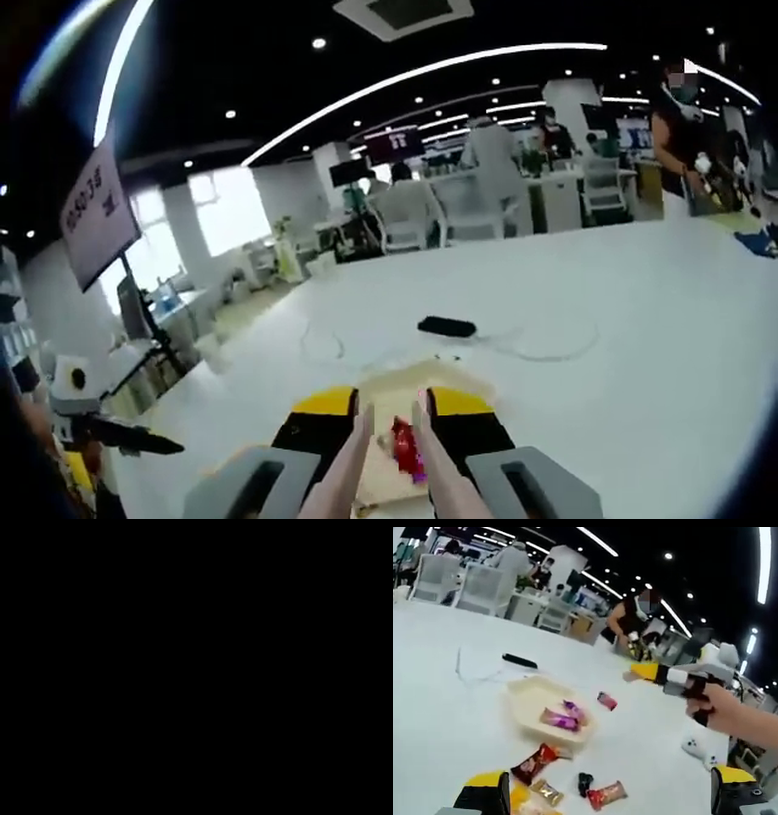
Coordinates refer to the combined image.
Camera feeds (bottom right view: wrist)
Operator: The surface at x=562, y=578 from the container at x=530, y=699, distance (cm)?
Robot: It comes to 529.7 centimeters.
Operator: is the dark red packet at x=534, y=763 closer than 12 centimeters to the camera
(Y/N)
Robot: N
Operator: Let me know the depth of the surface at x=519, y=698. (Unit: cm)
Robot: That's 37.7 centimeters.
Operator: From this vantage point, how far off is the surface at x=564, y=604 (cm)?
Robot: It's roughly 300.0 centimeters from the lens.
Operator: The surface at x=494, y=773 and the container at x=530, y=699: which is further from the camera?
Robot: That's the container at x=530, y=699.
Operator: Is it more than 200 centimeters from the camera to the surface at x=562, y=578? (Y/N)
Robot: Y
